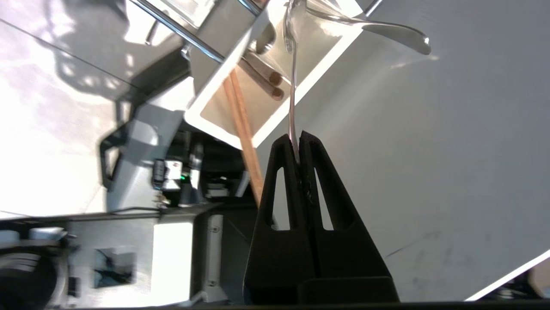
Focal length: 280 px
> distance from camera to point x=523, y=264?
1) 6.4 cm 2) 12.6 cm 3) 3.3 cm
2
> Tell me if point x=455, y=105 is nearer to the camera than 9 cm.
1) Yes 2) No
2
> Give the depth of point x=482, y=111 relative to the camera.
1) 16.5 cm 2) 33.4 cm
1
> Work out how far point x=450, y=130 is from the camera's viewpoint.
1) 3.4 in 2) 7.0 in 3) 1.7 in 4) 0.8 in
2
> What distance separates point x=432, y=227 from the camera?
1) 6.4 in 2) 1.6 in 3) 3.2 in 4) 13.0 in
1
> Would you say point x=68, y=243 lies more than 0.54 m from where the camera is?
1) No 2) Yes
1
